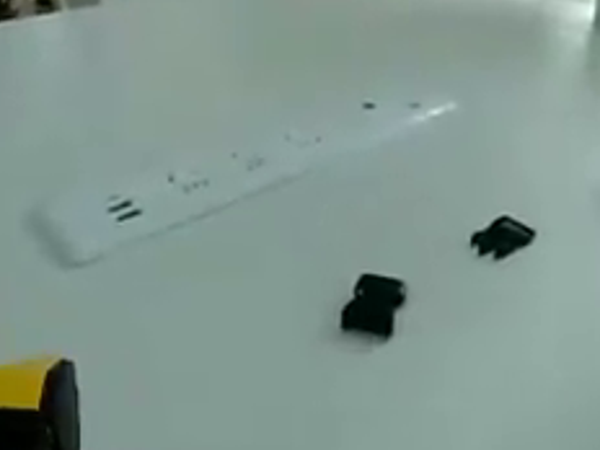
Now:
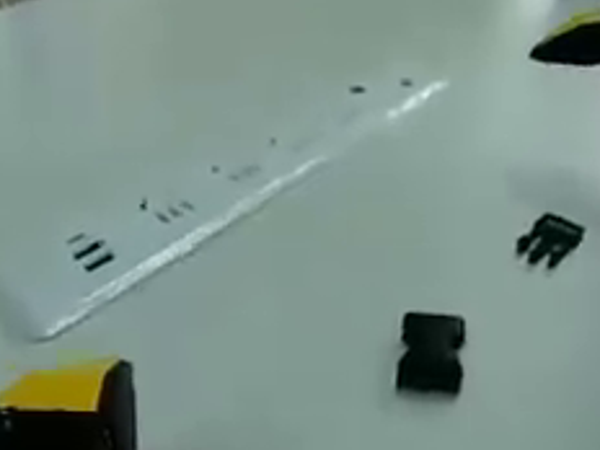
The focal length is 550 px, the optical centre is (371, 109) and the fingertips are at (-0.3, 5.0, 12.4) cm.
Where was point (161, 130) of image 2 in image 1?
[194, 123]
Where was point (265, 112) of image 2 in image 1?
[284, 115]
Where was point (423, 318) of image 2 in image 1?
[378, 280]
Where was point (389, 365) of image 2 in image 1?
[337, 313]
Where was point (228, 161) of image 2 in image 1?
[246, 150]
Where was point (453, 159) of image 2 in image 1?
[448, 168]
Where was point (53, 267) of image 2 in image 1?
[90, 215]
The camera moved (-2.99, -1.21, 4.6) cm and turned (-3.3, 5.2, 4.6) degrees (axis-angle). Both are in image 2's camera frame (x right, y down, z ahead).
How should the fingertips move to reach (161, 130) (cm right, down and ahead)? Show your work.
Match in image 1: (194, 123)
Lens distortion: too large to triangulate
Depth ≈ 30.3 cm
Right of the camera ≈ -12.2 cm
Down from the camera ≈ 1.2 cm
Offset = (right, down, depth) − fingertips = (-12.2, 1.2, 30.3) − (-0.3, 5.0, 12.4) = (-11.9, -3.8, 17.9) cm
Between the fingers? no
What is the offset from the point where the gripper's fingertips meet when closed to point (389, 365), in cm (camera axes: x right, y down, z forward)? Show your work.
Match in image 1: (337, 313)
Lens distortion: too large to triangulate
Depth ≈ 15.9 cm
Right of the camera ≈ 0.5 cm
Down from the camera ≈ 8.0 cm
Offset = (right, down, depth) − fingertips = (0.5, 8.0, 15.9) − (-0.3, 5.0, 12.4) = (0.8, 3.0, 3.5) cm
Between the fingers? no
